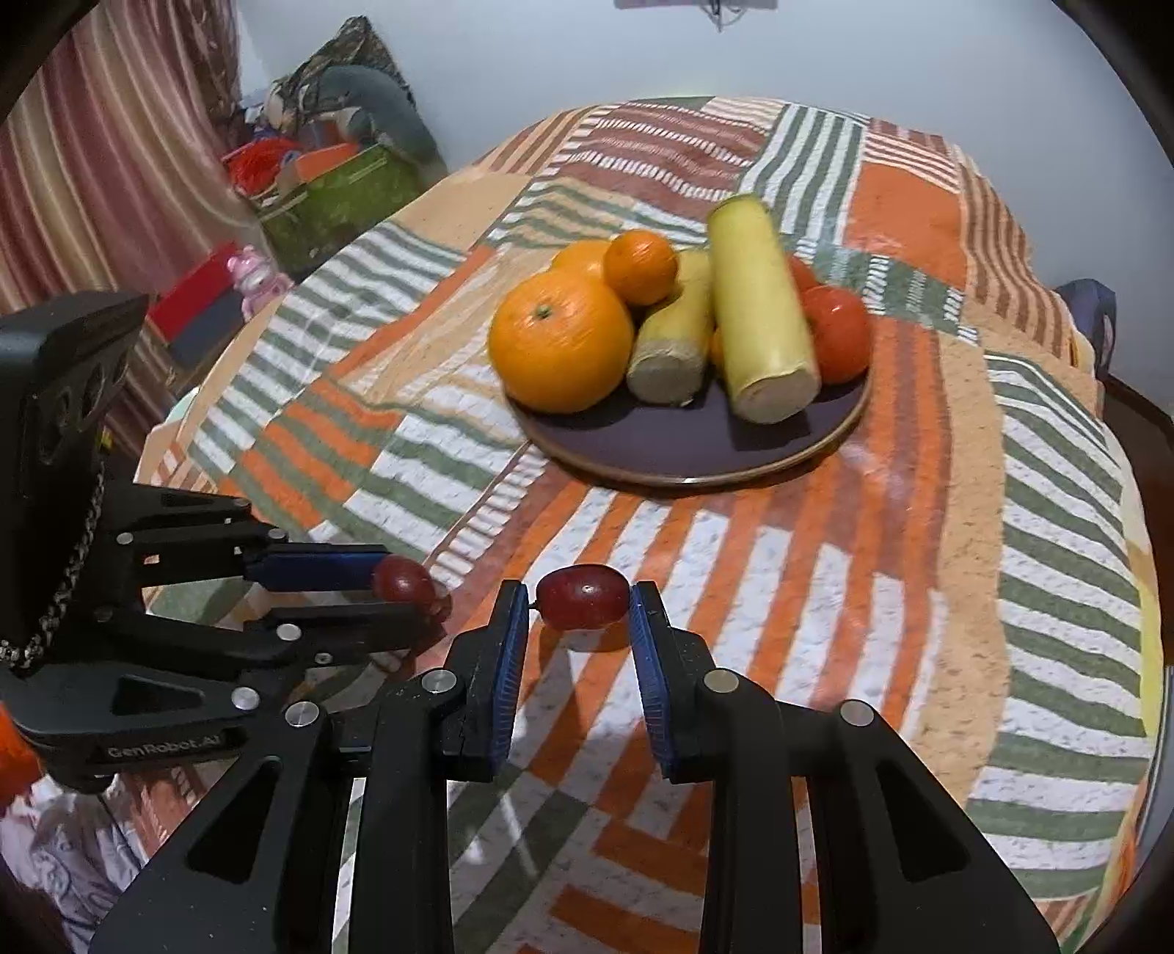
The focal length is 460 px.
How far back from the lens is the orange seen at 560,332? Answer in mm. Close to 175 mm.
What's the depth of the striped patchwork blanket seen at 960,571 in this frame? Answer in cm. The camera is 12.6 cm from the striped patchwork blanket seen at 960,571.
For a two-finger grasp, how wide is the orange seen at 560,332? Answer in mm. Best guess: 62 mm.
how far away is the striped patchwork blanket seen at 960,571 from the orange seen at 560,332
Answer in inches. I get 7.4 in.
